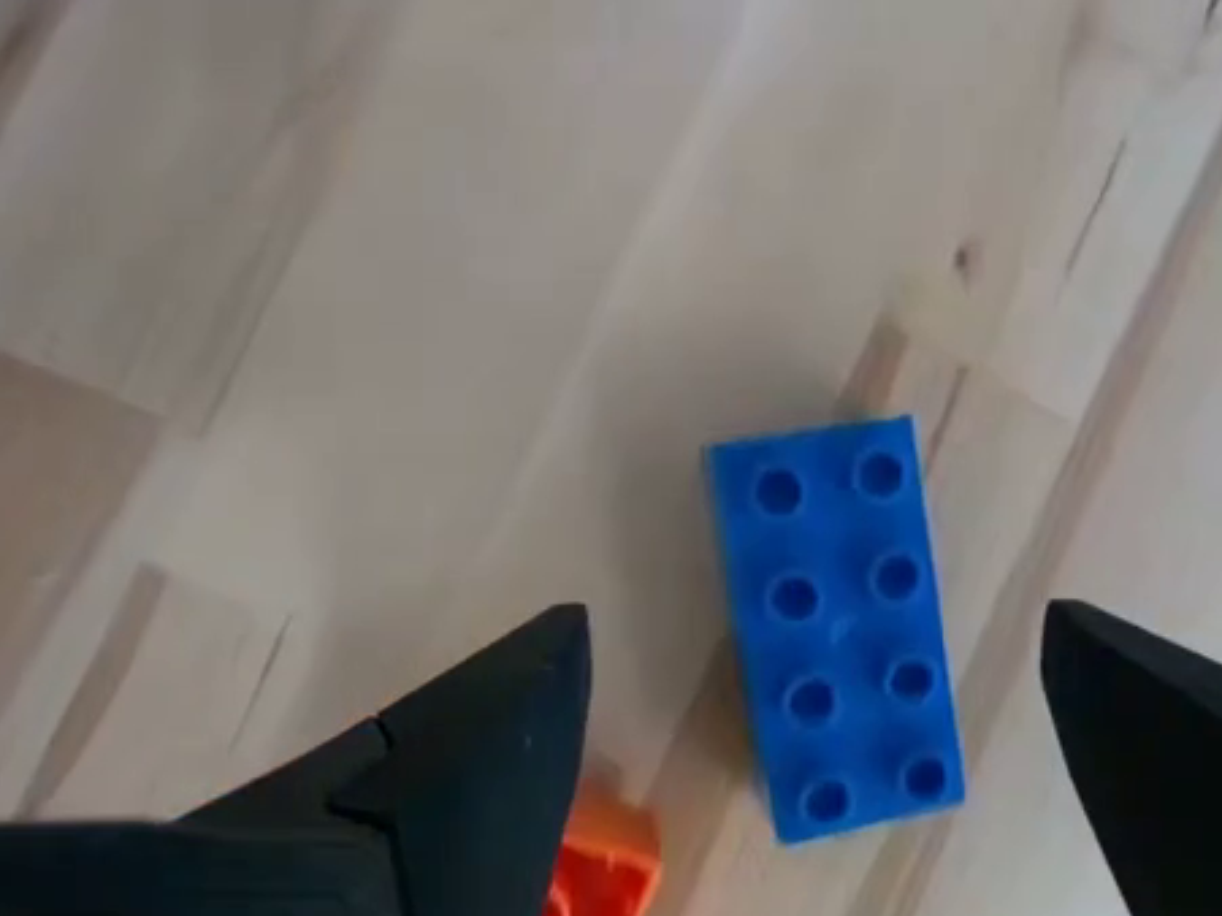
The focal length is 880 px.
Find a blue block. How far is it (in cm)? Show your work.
Position in the image: (819, 489)
Endpoints: (807, 432), (867, 821)
Size in the image = √((867 − 807)² + (821 − 432)²) = 394 px
Real size ≈ 6.3 cm
Depth = focal length × real size / size in the image = 880 × 6.3 / 394 = 14.1 cm
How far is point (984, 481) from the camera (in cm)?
16.5
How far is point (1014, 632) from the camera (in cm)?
16.8
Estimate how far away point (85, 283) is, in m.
0.136
